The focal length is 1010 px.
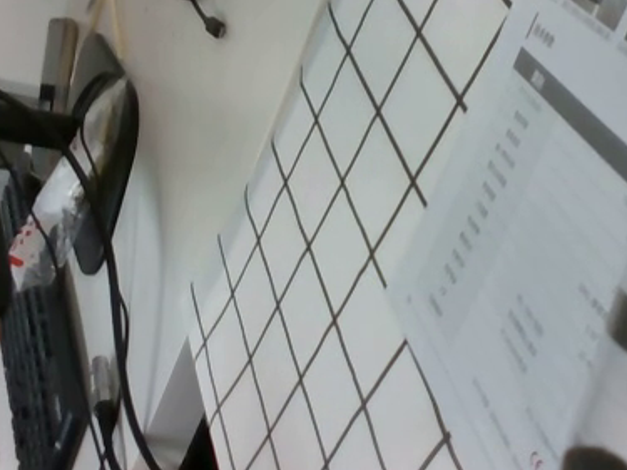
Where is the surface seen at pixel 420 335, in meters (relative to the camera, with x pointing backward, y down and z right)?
(-0.354, 0.035, 0.038)

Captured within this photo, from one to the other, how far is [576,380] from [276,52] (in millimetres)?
285

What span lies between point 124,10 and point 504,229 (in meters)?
0.551

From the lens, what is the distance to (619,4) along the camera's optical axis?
281 mm

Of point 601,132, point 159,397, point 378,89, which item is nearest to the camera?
point 601,132

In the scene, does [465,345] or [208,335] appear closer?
[465,345]

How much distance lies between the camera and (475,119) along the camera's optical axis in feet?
1.117

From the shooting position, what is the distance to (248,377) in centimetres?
49.1

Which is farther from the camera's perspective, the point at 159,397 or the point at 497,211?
the point at 159,397

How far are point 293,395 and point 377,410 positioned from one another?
7.4 centimetres

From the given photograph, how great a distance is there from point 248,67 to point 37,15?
833mm

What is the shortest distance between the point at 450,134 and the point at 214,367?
228mm

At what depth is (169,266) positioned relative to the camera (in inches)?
24.70

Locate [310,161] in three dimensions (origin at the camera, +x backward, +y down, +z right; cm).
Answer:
(-45.8, -3.3, -0.1)

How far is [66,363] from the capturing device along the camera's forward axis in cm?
77.8

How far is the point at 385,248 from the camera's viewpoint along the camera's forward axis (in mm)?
385

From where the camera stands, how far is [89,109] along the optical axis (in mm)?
775

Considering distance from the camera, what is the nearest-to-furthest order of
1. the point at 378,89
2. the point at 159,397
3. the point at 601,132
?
the point at 601,132, the point at 378,89, the point at 159,397

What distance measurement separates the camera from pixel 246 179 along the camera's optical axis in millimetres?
527

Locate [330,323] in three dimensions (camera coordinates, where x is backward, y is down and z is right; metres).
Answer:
(-0.419, 0.037, 0.007)

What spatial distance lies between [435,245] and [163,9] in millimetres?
414

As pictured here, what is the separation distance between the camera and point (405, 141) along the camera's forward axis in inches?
15.05

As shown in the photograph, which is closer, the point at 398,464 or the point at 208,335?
the point at 398,464
